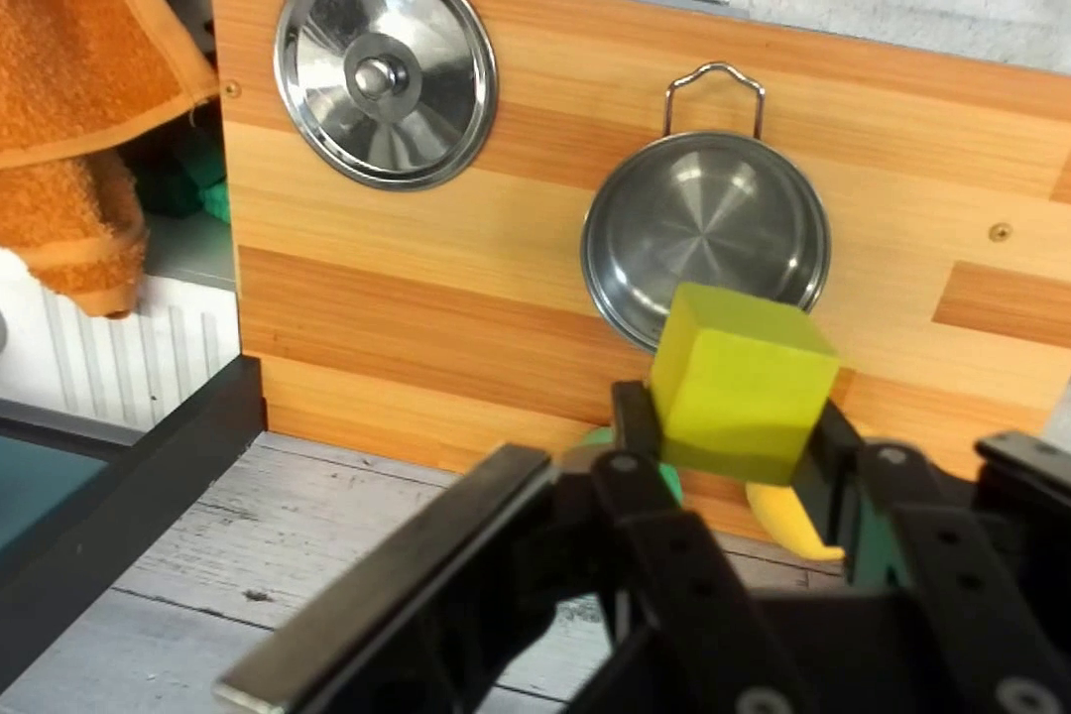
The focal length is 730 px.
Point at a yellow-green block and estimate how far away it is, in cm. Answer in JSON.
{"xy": [751, 391], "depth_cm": 14.5}
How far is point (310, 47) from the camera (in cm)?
31.6
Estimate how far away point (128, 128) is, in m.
0.34
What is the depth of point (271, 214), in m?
0.36
